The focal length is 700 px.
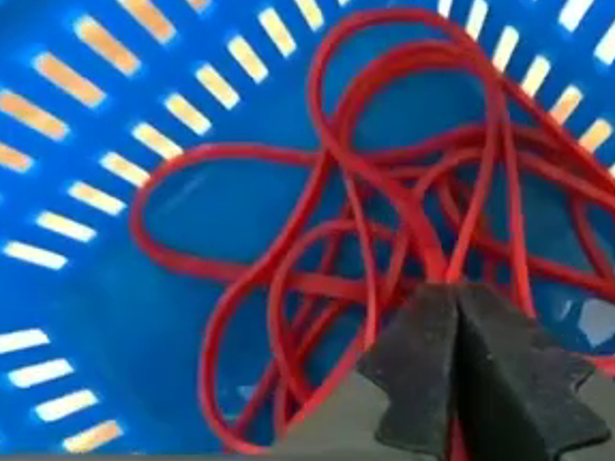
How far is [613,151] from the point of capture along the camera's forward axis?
0.11 m

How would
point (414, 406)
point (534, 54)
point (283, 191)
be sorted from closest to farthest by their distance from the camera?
1. point (414, 406)
2. point (534, 54)
3. point (283, 191)

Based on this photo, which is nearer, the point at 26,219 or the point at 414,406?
the point at 414,406

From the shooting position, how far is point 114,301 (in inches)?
5.21

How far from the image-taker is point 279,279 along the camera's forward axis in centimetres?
12.2

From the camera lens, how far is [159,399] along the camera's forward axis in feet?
0.42

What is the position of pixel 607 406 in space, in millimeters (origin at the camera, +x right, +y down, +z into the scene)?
(29, 17, 65)

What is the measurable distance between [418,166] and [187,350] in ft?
0.17

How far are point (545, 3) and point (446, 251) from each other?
0.151ft

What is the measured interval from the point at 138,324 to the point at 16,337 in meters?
0.02

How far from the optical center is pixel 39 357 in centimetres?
12.3

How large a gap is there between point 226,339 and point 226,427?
0.051 ft

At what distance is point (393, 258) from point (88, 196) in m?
0.05

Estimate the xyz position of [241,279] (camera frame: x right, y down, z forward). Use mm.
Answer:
(-11, 8, 124)

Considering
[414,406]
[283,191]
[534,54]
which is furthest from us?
[283,191]

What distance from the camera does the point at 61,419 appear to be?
119 mm

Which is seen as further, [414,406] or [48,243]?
[48,243]

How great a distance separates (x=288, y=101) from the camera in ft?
0.42

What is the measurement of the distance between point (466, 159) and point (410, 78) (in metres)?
0.02

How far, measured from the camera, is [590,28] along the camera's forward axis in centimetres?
9.2

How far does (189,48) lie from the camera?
0.11 m

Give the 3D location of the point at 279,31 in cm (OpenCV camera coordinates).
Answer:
(-0.5, -3.6, 12.4)

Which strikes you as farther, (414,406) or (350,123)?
(350,123)
